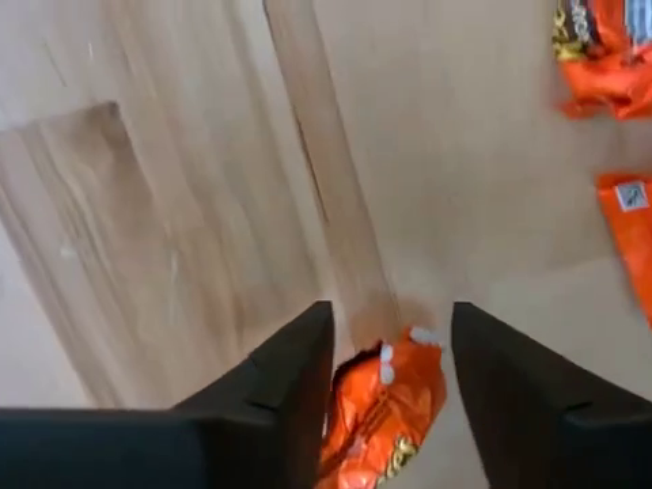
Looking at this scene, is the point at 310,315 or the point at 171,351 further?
the point at 171,351

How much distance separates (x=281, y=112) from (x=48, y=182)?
0.066 meters

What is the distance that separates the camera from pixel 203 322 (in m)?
0.135

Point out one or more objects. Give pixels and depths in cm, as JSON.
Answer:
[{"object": "crumpled wrapper", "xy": [425, 387], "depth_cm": 13.4}, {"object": "small orange candy", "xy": [382, 409], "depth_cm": 13.1}]

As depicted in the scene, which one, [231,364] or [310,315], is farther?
[231,364]

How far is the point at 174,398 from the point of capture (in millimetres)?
143

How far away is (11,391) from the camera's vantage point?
14.3cm

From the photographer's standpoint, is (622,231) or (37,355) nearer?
(622,231)

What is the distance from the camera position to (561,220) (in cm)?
12.1

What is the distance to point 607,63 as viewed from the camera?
9.3 cm

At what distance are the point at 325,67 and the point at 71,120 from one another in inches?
2.64

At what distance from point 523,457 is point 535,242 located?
0.234 feet

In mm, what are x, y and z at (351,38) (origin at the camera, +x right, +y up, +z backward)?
(6, 51, -110)

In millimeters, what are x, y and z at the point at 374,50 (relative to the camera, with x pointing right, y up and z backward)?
(12, 49, -110)

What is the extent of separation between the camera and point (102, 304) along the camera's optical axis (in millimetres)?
134

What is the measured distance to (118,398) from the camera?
0.469ft

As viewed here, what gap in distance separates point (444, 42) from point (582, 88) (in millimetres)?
35

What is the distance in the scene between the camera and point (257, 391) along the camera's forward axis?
63mm
